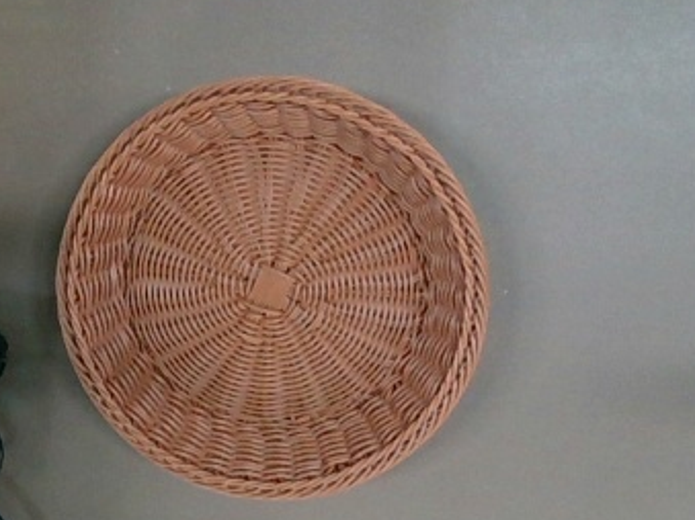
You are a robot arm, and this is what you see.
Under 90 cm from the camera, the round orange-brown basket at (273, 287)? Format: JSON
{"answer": true}
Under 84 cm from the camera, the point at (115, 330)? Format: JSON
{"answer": true}
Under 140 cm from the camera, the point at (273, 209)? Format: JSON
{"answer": true}
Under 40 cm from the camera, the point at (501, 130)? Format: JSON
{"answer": false}
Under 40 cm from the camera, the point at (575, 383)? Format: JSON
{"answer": false}
